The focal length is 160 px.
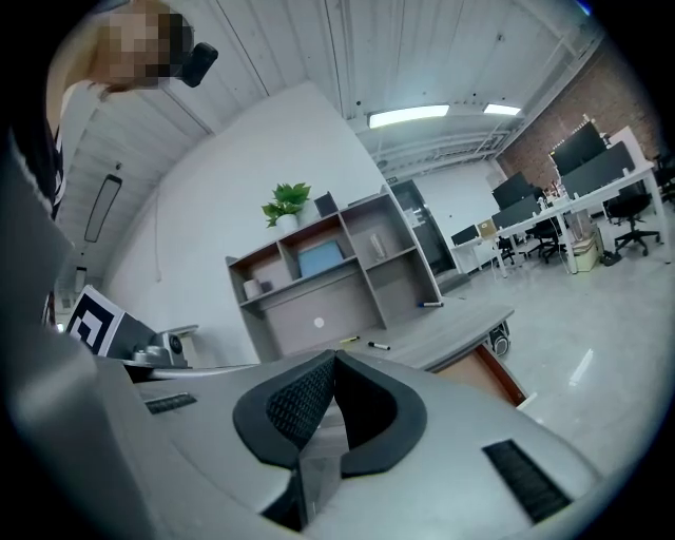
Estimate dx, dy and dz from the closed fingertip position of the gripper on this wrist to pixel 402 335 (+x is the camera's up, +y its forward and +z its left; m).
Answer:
(-0.174, 0.391, -0.230)

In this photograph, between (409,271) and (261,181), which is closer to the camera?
(409,271)

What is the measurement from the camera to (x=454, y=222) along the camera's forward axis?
306.7 cm

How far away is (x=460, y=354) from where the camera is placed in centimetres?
31.9

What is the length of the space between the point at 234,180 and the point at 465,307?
57.48 inches

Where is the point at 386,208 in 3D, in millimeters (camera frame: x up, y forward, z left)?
(311, 756, -250)

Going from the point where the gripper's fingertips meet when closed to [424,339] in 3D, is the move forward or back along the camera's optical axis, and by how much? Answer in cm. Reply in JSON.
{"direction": "forward", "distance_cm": 30.4}

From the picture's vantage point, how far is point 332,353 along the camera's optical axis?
4.03 inches

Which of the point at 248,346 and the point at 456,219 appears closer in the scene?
the point at 248,346

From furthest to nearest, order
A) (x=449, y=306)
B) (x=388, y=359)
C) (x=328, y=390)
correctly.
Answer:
(x=449, y=306)
(x=388, y=359)
(x=328, y=390)

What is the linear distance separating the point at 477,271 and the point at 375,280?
3519 millimetres

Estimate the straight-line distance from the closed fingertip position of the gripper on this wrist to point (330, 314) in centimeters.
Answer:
69.4

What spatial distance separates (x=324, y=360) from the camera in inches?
3.70

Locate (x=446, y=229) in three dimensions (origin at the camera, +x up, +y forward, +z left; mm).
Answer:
(903, 3103, -2456)

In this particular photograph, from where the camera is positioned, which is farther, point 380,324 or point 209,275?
point 209,275

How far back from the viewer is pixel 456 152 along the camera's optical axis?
2761 millimetres

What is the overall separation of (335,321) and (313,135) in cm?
117.9

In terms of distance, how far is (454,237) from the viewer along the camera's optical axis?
9.374 feet

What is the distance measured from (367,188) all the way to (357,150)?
291mm

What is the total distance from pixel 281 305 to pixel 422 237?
3462 millimetres

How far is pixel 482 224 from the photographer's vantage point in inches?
76.57

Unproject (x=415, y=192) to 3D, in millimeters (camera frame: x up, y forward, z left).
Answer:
(1850, 3372, -1865)

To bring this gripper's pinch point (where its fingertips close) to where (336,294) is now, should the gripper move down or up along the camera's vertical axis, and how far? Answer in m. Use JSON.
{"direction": "down", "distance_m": 0.073}

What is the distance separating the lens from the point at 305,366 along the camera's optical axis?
0.271 ft

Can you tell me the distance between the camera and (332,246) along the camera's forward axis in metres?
0.773

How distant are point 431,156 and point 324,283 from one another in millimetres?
4013

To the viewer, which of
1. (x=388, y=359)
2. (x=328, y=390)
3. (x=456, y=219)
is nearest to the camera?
(x=328, y=390)
